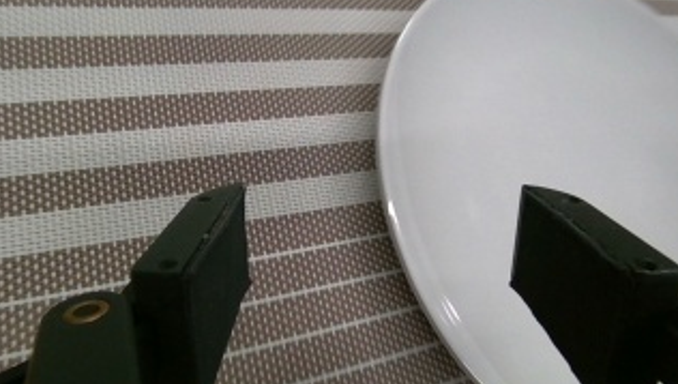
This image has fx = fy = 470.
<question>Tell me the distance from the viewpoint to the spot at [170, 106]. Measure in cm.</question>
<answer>14.9 cm</answer>
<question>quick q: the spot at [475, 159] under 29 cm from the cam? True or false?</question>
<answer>true</answer>
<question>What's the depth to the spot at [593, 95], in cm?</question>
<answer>21.2 cm</answer>
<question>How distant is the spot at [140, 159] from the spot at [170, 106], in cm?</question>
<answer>2.0 cm</answer>
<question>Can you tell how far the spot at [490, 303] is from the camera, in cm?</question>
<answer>15.5 cm</answer>
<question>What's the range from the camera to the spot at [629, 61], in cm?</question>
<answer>22.0 cm</answer>
